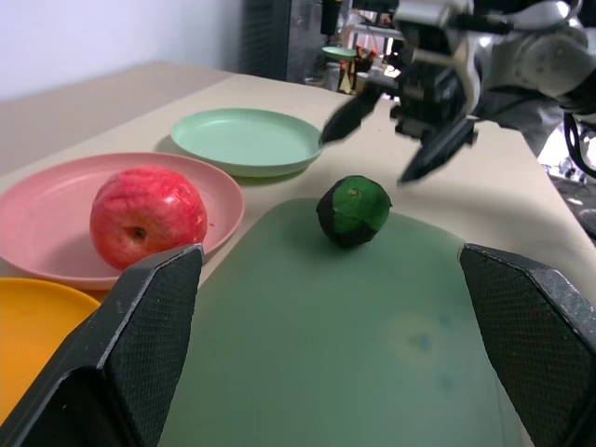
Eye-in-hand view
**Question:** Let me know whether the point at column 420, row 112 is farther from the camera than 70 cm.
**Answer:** no

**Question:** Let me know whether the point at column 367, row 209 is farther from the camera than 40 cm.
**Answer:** no

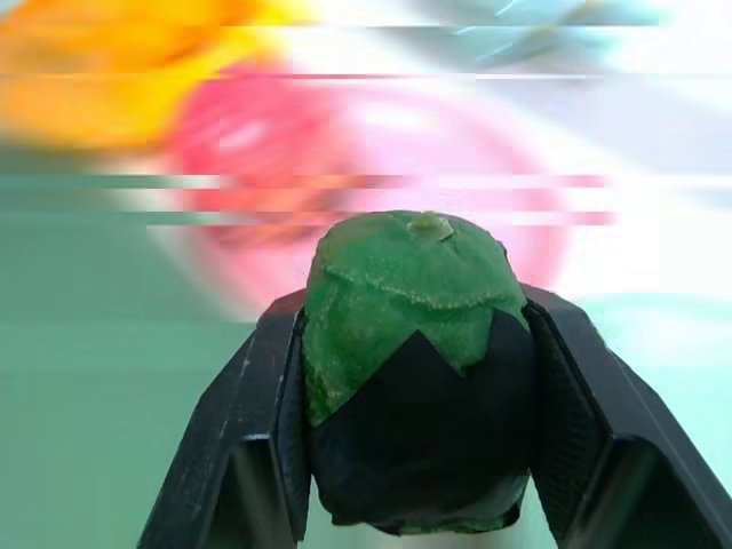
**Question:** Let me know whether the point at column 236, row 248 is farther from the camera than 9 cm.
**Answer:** yes

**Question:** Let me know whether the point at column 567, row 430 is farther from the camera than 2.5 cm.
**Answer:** yes

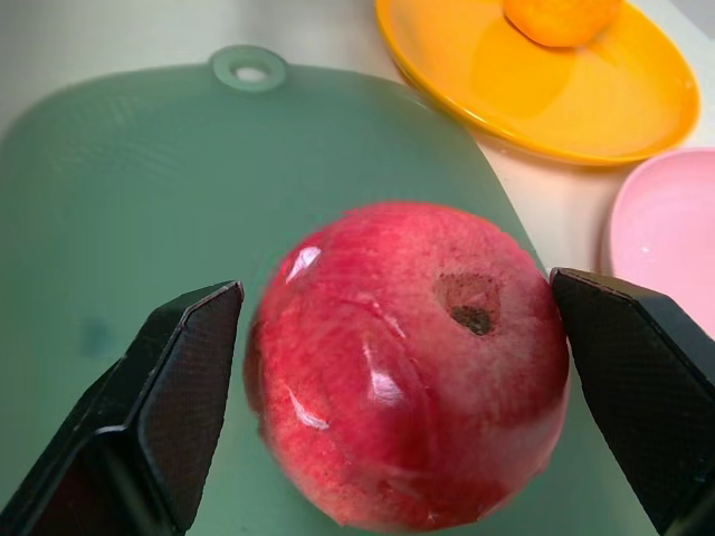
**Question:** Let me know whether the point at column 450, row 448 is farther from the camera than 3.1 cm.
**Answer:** yes

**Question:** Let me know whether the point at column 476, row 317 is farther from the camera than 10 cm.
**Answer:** no

